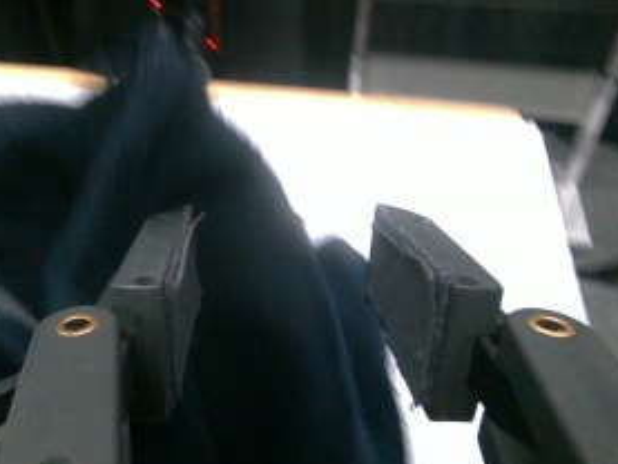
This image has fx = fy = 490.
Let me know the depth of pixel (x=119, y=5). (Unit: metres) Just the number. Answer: 1.55
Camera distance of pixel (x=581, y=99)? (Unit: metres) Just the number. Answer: 1.62
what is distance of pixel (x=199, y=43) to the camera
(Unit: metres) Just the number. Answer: 1.99
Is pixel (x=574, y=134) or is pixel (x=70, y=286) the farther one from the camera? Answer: pixel (x=574, y=134)
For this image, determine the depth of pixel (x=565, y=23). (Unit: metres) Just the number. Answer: 1.58
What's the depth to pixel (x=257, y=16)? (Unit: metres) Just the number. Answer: 1.78
